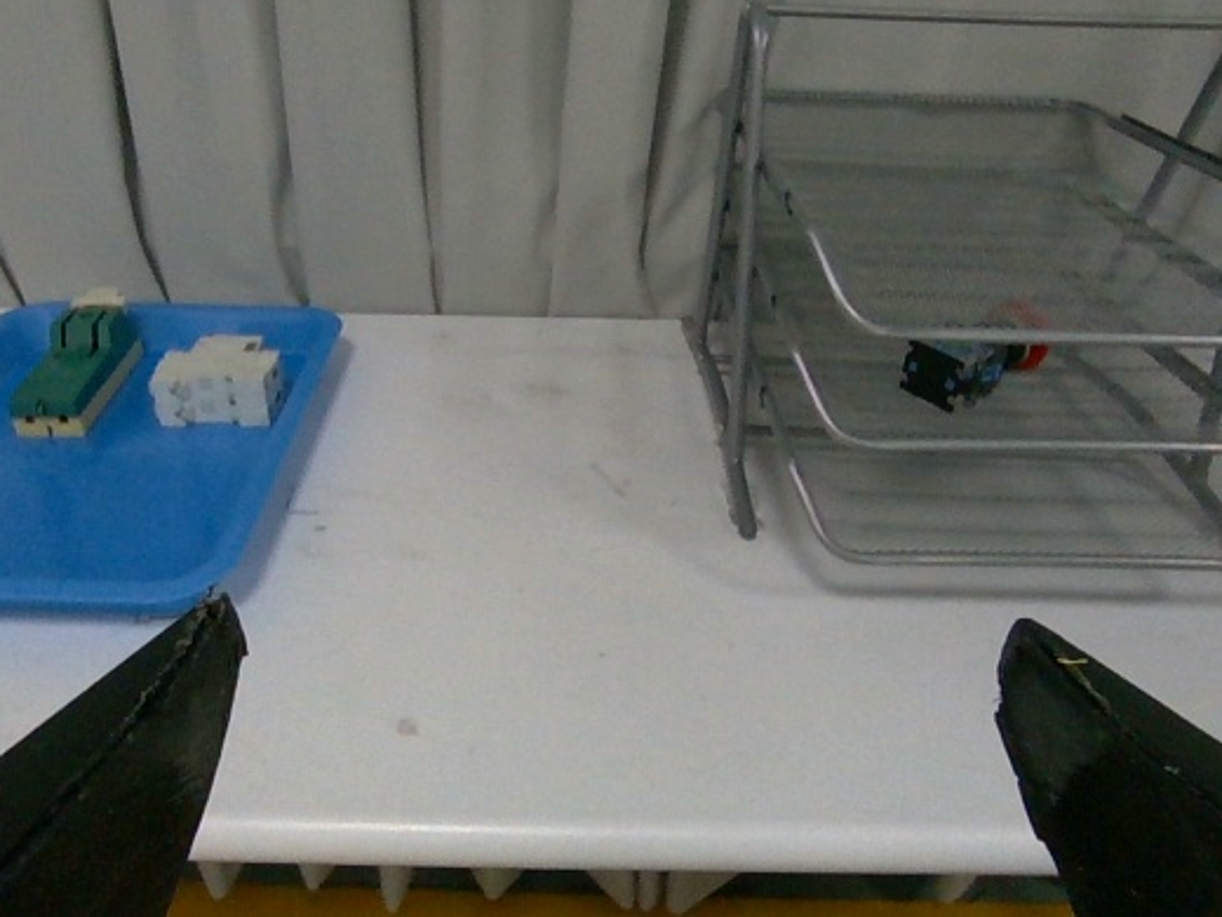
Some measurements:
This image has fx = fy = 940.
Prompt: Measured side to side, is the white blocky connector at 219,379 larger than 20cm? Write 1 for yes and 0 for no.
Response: 0

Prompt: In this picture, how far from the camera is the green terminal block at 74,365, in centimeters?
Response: 63.6cm

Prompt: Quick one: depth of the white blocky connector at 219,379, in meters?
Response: 0.614m

